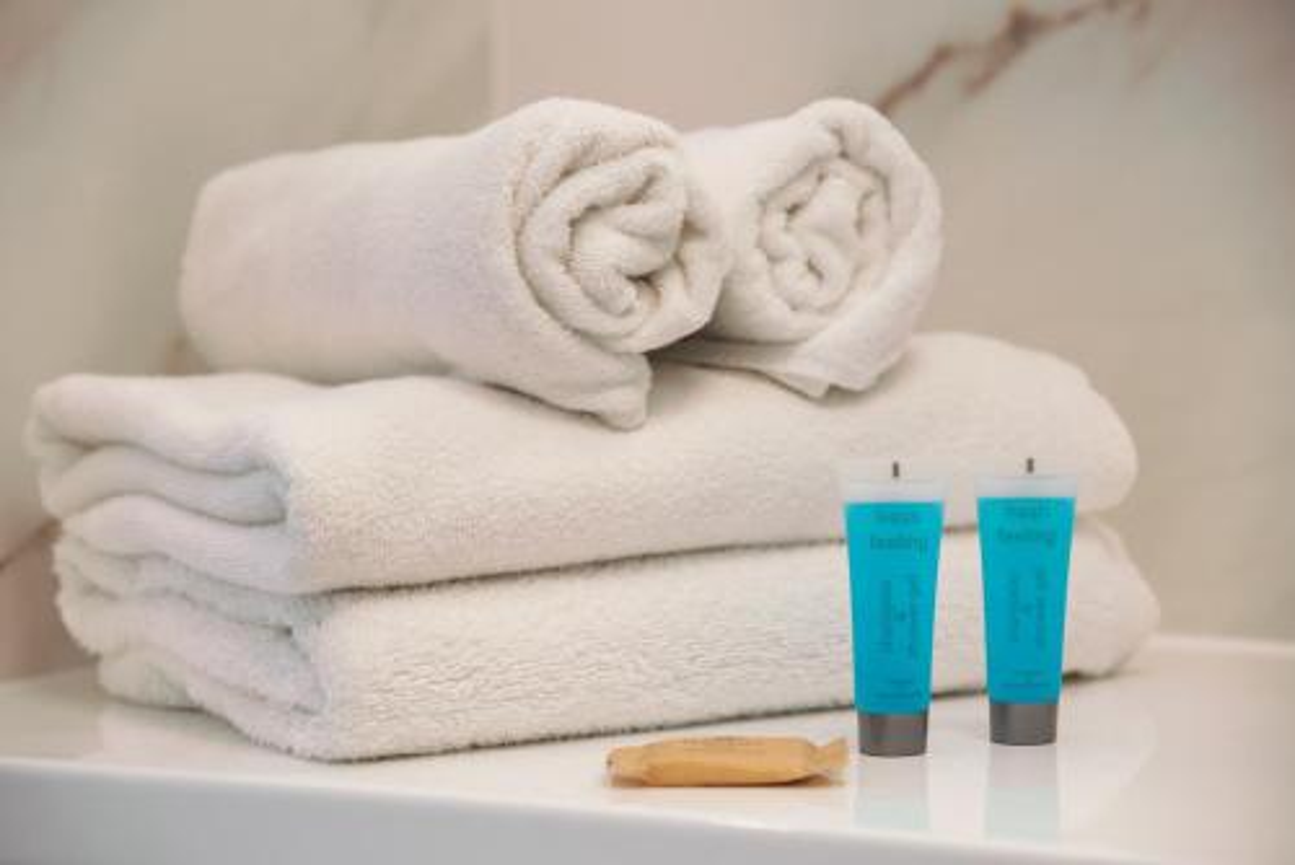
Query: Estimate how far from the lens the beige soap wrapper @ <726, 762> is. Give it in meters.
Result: 0.938 meters
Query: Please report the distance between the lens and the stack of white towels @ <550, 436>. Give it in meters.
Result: 1.052 meters
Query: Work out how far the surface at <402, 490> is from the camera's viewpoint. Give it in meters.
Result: 1.003 meters
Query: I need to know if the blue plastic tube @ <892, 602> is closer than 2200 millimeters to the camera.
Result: yes
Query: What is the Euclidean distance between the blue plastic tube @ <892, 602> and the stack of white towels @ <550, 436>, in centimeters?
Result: 15.1 centimeters
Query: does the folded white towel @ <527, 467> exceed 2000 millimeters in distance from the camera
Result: no
